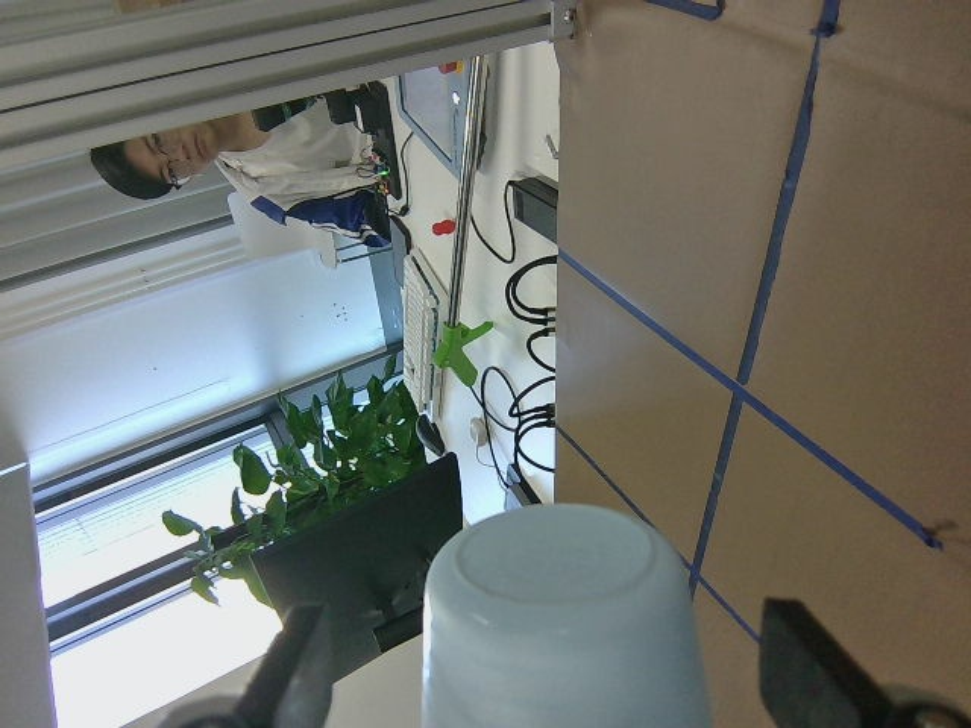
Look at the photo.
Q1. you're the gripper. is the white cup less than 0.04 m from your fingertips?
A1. Yes

